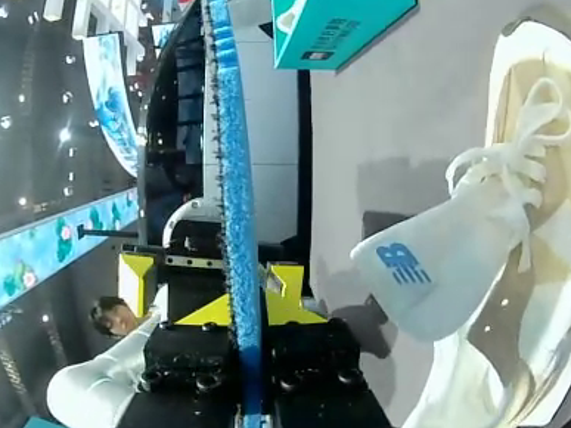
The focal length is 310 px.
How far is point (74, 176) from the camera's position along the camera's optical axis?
5705 millimetres

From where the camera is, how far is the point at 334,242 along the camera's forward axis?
2.459ft

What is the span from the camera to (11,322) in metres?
3.790

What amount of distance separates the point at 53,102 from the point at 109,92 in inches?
49.51

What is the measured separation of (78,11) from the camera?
4670 millimetres

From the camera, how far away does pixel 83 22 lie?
4.839 metres

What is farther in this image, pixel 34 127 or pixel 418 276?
pixel 34 127

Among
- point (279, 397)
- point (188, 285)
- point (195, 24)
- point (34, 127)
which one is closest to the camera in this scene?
point (279, 397)

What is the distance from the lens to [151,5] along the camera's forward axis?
18.581ft

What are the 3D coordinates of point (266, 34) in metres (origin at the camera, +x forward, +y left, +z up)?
(2.375, 0.137, 1.533)

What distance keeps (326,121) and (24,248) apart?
605.4 cm

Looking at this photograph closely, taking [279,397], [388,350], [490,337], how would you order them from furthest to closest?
1. [388,350]
2. [490,337]
3. [279,397]

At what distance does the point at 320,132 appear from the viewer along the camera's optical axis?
2.731 feet

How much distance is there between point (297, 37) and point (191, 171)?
242.3cm

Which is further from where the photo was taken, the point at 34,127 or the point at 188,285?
the point at 34,127

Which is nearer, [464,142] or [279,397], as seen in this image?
[279,397]

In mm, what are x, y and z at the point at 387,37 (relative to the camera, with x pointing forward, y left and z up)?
(396, -159, 256)

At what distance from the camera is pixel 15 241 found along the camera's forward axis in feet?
13.328

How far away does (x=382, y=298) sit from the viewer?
0.128 m

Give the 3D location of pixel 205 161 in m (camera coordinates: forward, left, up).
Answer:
(2.564, 0.672, 0.441)

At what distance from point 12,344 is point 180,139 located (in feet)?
17.208

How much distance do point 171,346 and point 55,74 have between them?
7.047 m

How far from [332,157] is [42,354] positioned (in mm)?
6868
